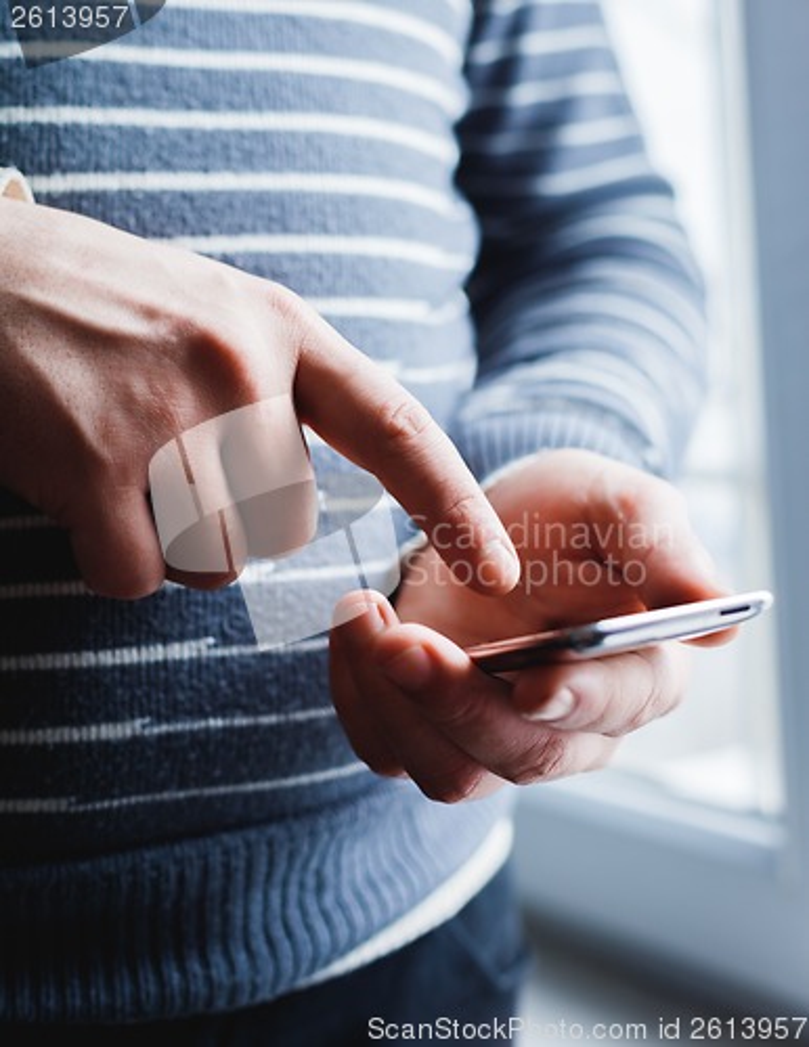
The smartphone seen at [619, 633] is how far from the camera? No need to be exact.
544 mm

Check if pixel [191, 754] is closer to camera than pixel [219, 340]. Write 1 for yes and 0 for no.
0

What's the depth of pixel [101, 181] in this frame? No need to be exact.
673 mm

